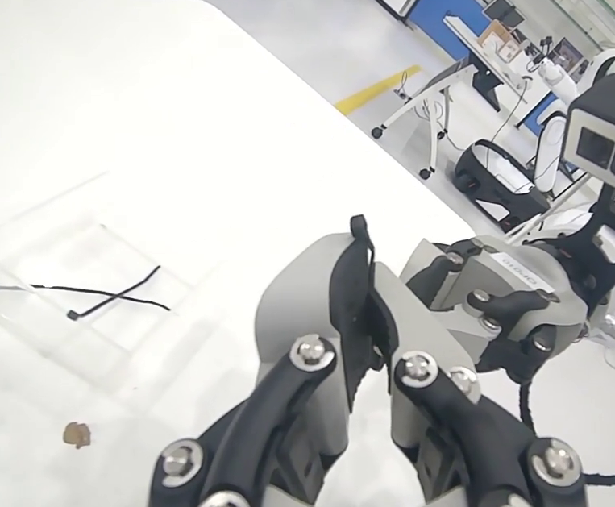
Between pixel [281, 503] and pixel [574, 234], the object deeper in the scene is pixel [574, 234].
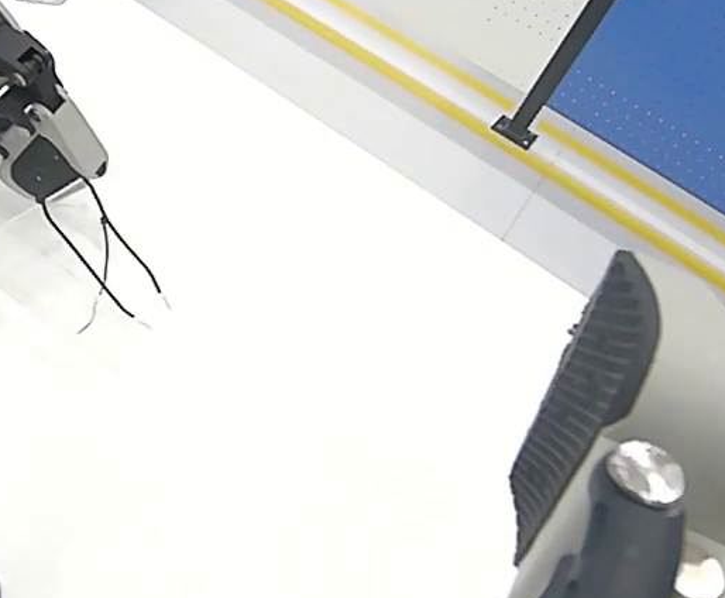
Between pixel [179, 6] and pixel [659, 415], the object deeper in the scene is pixel [179, 6].
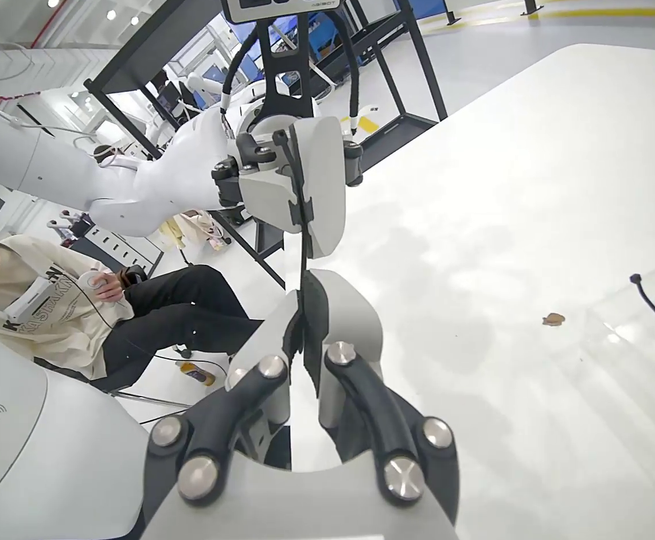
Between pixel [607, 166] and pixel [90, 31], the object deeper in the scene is pixel [90, 31].
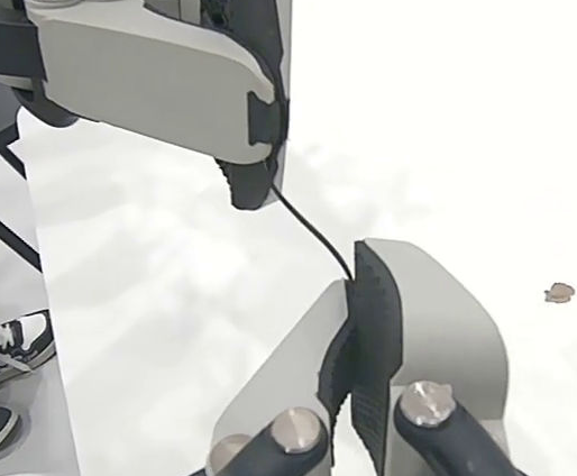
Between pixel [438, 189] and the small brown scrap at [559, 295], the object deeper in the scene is pixel [438, 189].
